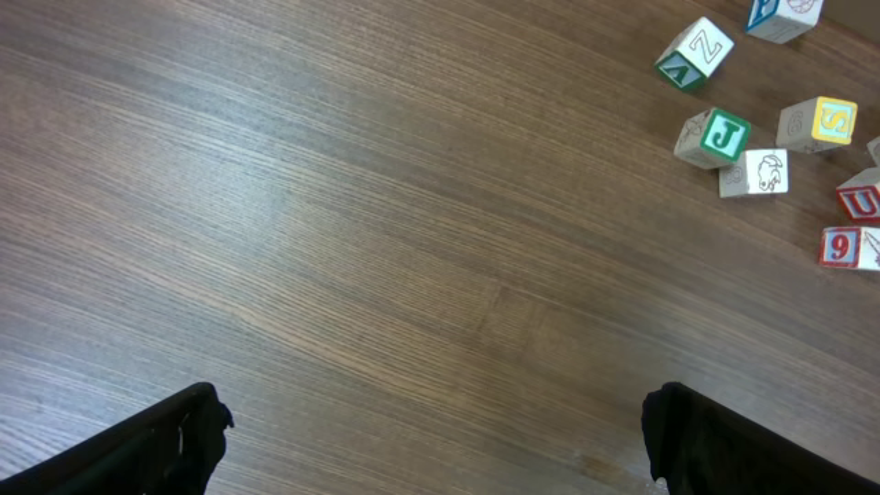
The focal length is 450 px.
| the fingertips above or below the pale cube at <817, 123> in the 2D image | Below. |
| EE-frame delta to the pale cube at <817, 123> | Right: 26.5 cm; up: 1.5 cm; forward: 24.7 cm. |
